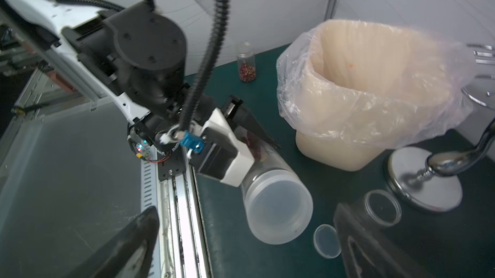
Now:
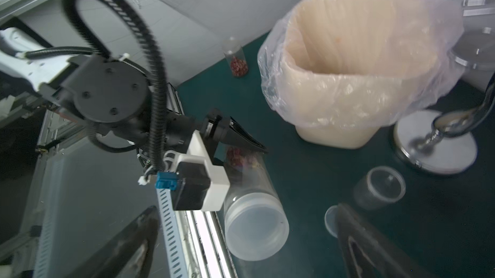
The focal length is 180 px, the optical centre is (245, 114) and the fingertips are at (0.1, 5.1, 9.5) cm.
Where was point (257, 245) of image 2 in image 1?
[276, 226]
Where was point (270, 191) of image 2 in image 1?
[294, 173]
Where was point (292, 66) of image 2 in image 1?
[315, 74]
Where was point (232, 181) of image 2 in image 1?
[255, 159]
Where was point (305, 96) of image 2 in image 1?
[322, 105]
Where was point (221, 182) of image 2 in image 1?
[247, 156]
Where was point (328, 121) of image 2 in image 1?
[338, 135]
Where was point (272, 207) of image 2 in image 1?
[300, 185]
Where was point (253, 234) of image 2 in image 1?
[274, 214]
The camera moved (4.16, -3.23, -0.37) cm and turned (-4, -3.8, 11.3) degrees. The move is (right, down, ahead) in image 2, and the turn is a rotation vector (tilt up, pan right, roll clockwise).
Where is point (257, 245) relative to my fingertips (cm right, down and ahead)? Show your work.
Same point in image 1: (276, 226)
Lens distortion: small
With the camera's turn undone = (276, 226) rotated by (4, 3.8, -11.3) degrees = (307, 202)
Parallax in x = 307 - 257 = 50 px
Pixels from centre = 307 - 245 = 62 px
Depth = (focal length · move right - pixels from centre · move ahead) / parallax = (180 · 4.16 - 62 · (-0.37)) / 50 = (748.8 - (-22.94)) / 50 = 771.74 / 50 = 15.4 cm
Right of the camera ≈ 1.0 cm
Down from the camera ≈ 10.5 cm
From the fingertips = (right, down, depth) - fingertips = (1.0, 10.5, 15.4) - (0.1, 5.1, 9.5) = (0.9, 5.4, 5.9) cm
Between the fingers? no
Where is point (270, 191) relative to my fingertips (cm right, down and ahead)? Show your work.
Same point in image 1: (294, 173)
Lens distortion: small
With the camera's turn undone = (294, 173) rotated by (4, 3.8, -11.3) degrees = (316, 149)
Parallax in x = 316 - 270 = 46 px
Pixels from centre = 316 - 245 = 71 px
Depth = (focal length · move right - pixels from centre · move ahead) / parallax = (180 · 4.16 - 71 · (-0.37)) / 46 = (748.8 - (-26.27)) / 46 = 775.07 / 46 = 16.8 cm
Right of the camera ≈ 2.3 cm
Down from the camera ≈ 6.8 cm
From the fingertips = (right, down, depth) - fingertips = (2.3, 6.8, 16.8) - (0.1, 5.1, 9.5) = (2.2, 1.7, 7.3) cm
Between the fingers? no
